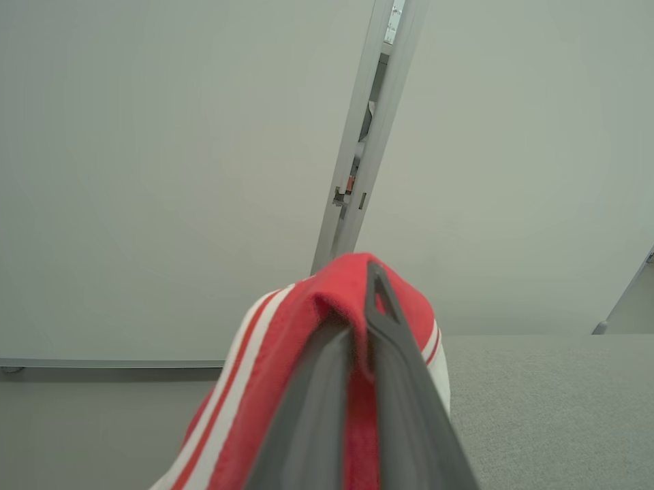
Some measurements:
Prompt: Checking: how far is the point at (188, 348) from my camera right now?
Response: about 72.6 cm

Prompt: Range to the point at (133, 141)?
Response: about 53.8 cm

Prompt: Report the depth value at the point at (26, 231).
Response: about 56.1 cm

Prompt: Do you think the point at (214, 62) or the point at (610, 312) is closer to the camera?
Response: the point at (214, 62)

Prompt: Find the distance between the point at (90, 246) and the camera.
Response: about 59.4 cm

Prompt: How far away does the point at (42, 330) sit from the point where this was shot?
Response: about 64.2 cm

